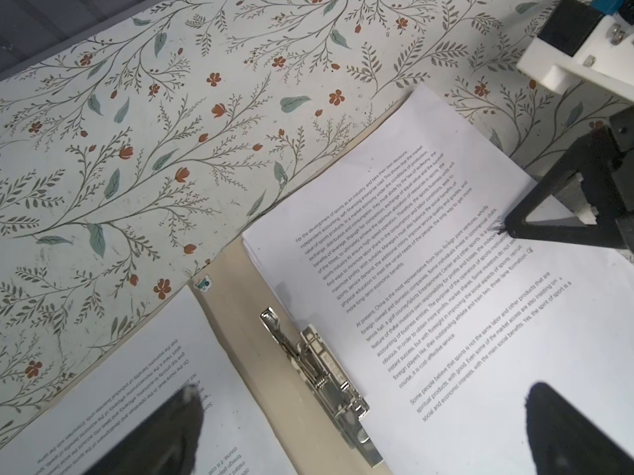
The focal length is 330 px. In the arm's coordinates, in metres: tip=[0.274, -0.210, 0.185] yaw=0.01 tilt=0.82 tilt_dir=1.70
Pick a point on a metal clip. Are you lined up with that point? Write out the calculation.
Metal clip: at (309, 354)
Going straight down, the gripper lands at: (389, 366)
Error right in the image ≈ -0.063 m
Error up in the image ≈ 0.009 m
Image right, in the arm's axes = (cos(yaw), sin(yaw)) = (cos(0.01), sin(0.01)) = (1.000, 0.010)
Image up, in the arm's axes = (-sin(yaw), cos(yaw)) = (-0.010, 1.000)
Move = error right × image right + error up × image up = -0.063 × (1.000, 0.010) + 0.009 × (-0.010, 1.000) = (-0.063, 0.008) m
Goal = tip + move = (0.274, -0.210) + (-0.063, 0.008) = (0.211, -0.202) m
Distance to move = √((-0.063)² + 0.008²) = 0.064 m
Lined up (within 0.02 m)? 0.064 ≥ 0.02, so no
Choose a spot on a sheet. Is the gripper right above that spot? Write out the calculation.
Sheet: at (455, 313)
Going straight down, the gripper lands at: (389, 366)
Error right in the image ≈ 0.053 m
Error up in the image ≈ 0.035 m
Image right, in the arm's axes = (cos(yaw), sin(yaw)) = (cos(0.01), sin(0.01)) = (1.000, 0.010)
Image up, in the arm's axes = (-sin(yaw), cos(yaw)) = (-0.010, 1.000)
Move = error right × image right + error up × image up = 0.053 × (1.000, 0.010) + 0.035 × (-0.010, 1.000) = (0.053, 0.036) m
Goal = tip + move = (0.274, -0.210) + (0.053, 0.036) = (0.327, -0.174) m
Distance to move = √(0.053² + 0.036²) = 0.064 m
Lined up (within 0.02 m)? 0.064 ≥ 0.02, so no
